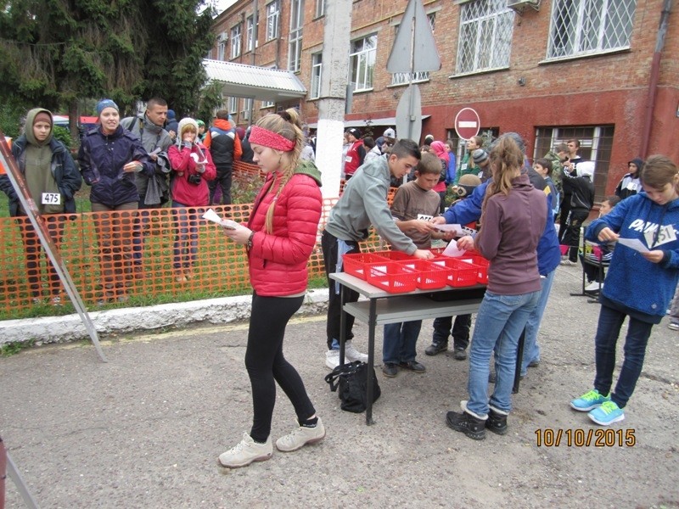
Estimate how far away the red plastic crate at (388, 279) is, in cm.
345.7
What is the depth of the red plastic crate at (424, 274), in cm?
362.7
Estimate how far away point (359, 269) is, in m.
3.84
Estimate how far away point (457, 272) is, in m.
3.70
